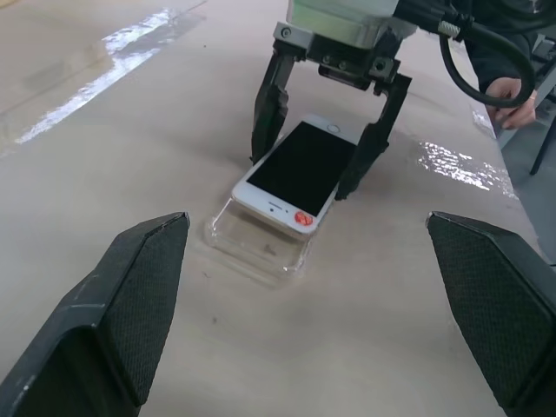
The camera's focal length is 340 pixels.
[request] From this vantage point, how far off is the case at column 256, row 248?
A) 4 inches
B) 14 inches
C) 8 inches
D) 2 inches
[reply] C) 8 inches
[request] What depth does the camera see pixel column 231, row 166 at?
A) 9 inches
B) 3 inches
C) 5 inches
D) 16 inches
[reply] A) 9 inches
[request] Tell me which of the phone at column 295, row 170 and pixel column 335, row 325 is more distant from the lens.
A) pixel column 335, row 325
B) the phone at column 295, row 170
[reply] B) the phone at column 295, row 170
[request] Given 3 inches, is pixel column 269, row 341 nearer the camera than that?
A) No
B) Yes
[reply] A) No
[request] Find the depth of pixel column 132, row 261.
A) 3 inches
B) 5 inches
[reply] A) 3 inches
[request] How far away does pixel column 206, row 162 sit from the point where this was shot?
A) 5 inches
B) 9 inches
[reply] B) 9 inches
